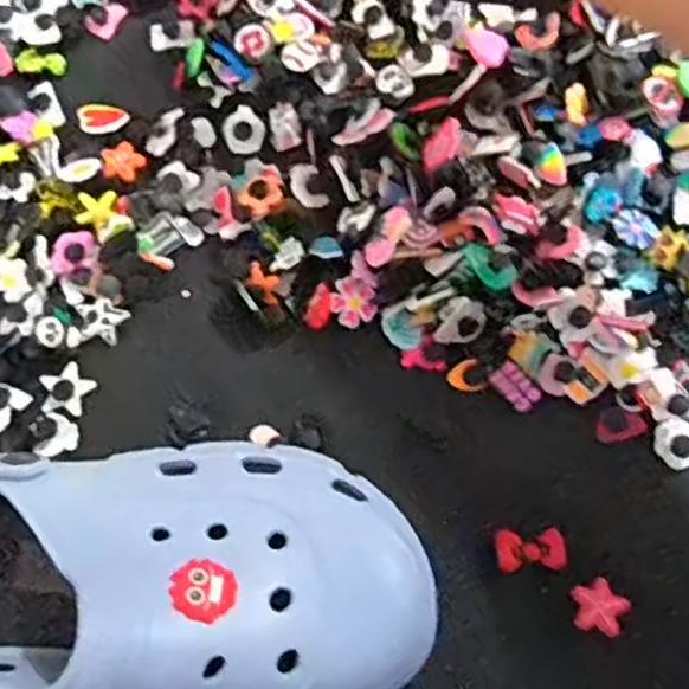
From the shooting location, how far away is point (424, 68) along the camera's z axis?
1.484 feet

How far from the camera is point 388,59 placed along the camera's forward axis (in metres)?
0.466

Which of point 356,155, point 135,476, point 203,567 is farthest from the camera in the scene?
point 356,155

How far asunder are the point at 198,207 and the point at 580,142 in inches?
8.64

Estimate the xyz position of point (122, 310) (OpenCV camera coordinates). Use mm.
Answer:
(-118, -18, 411)

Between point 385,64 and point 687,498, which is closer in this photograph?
point 687,498

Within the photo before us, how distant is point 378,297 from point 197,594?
0.185 m

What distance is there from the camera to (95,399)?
0.400 m

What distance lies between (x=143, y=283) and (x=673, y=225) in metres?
0.291

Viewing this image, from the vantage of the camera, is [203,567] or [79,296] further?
[79,296]

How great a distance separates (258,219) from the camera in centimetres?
41.9

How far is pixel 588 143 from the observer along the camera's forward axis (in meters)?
0.432

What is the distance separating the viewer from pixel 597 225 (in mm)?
418

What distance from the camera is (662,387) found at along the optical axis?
1.261 feet

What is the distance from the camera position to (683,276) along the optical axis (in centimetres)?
40.0

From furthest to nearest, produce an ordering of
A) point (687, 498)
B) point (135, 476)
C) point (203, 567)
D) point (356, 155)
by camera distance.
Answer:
1. point (356, 155)
2. point (687, 498)
3. point (135, 476)
4. point (203, 567)

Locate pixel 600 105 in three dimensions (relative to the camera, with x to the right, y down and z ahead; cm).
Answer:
(14.8, -13.8, 44.2)

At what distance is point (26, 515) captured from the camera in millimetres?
301

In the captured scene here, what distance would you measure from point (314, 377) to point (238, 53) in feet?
0.672

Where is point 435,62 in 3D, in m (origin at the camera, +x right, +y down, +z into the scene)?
(0.053, -0.166, 0.451)

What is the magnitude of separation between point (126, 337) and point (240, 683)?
20.1cm

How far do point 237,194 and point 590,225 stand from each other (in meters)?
0.194

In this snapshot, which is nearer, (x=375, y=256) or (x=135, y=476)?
(x=135, y=476)
